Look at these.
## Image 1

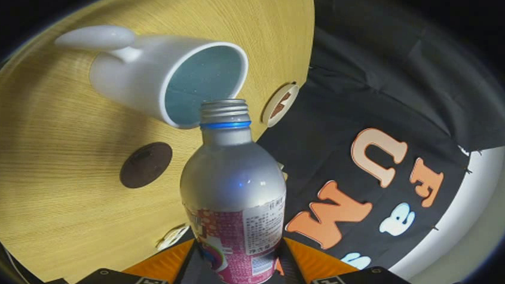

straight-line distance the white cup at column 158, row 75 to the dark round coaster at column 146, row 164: 219 millimetres.
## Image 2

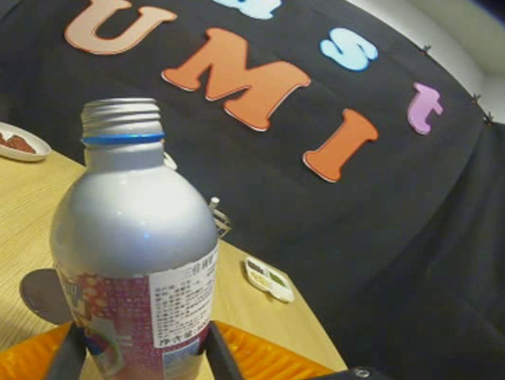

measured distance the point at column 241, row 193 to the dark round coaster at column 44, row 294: 704 millimetres.
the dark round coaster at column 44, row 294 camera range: 244 millimetres.
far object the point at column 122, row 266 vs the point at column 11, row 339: The point at column 11, row 339.
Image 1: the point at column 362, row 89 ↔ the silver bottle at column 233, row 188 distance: 1059 millimetres.
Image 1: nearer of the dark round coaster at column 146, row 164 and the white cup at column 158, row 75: The white cup.
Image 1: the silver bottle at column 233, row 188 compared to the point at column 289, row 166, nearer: The silver bottle at column 233, row 188.
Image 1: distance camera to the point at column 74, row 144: 139 millimetres.
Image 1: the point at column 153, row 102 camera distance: 110 millimetres.
